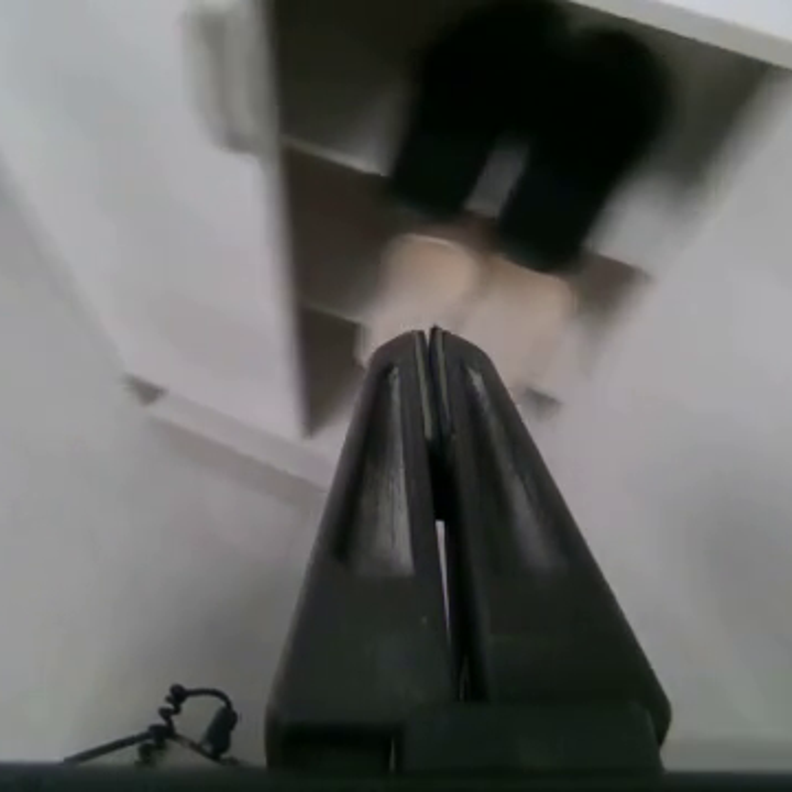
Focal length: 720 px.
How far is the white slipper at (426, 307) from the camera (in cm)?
76.2
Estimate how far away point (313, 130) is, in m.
0.567
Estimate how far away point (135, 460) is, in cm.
110.2
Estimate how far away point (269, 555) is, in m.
1.046
